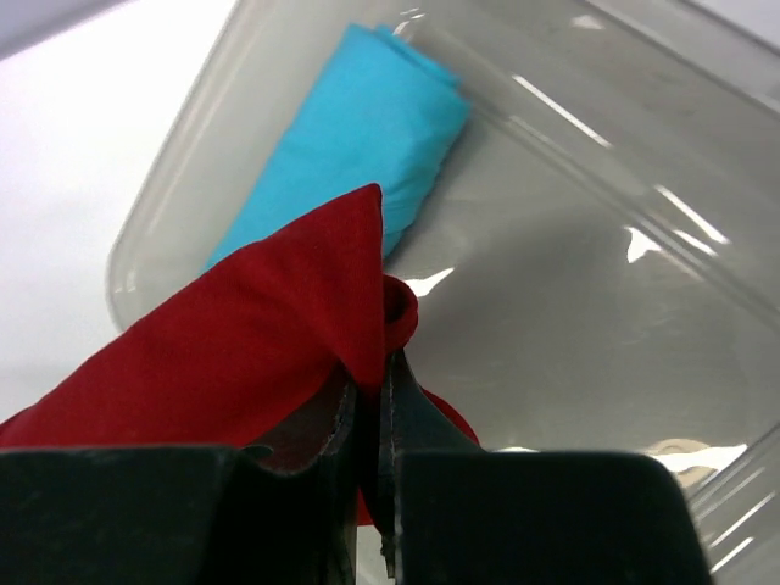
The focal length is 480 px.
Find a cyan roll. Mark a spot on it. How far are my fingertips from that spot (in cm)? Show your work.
Where the fingertips would meet: pixel (375, 358), depth ≈ 14.9 cm
Cyan roll: pixel (383, 115), depth ≈ 27.1 cm
Forward = object depth - fingertip depth = 27.1 - 14.9 = 12.2 cm
Right of the fingertips ≈ 0.0 cm
Down from the fingertips ≈ -12.1 cm
Distance = √(forward² + right² + down²) = √(12.2² + 0.0² + (-12.1)²) = 17.2 cm
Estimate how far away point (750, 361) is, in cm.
25.5
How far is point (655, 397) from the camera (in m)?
0.273
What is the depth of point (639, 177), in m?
0.269
